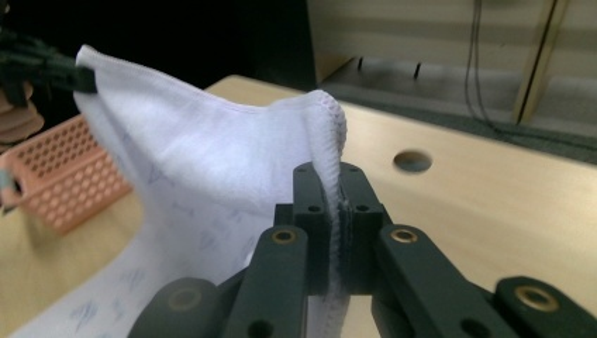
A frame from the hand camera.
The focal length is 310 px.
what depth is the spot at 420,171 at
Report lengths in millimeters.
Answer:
397mm
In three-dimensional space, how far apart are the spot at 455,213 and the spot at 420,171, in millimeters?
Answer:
78mm
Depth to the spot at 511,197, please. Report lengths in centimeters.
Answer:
33.5cm
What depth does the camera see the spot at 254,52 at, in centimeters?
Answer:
127.7cm
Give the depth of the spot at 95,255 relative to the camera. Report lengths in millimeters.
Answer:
411mm
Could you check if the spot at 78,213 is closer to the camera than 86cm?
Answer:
Yes
